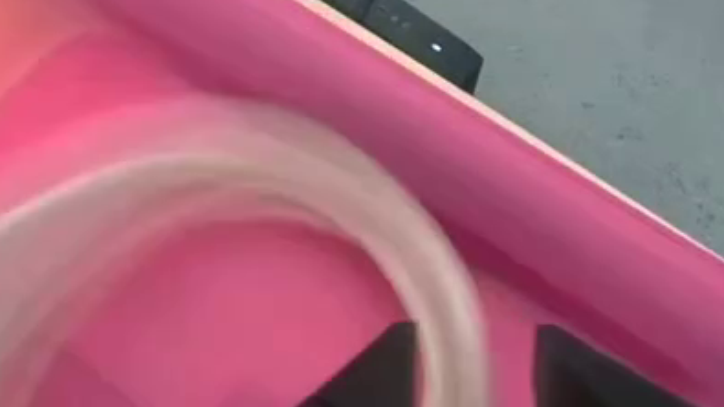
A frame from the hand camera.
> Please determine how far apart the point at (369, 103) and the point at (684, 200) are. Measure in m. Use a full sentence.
Between the point at (369, 103) and the point at (684, 200), the distance is 1.154 meters.
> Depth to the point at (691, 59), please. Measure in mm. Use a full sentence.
In this image, the depth of the point at (691, 59) is roughly 1230 millimeters.
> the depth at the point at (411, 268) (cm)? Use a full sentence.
The point at (411, 268) appears at a camera distance of 16.4 centimeters.
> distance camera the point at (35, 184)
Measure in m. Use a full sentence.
From the lens, the point at (35, 184) is about 0.195 meters away.
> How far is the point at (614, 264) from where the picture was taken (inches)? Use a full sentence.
The distance between the lens and the point at (614, 264) is 5.4 inches.
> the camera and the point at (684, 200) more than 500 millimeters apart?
yes
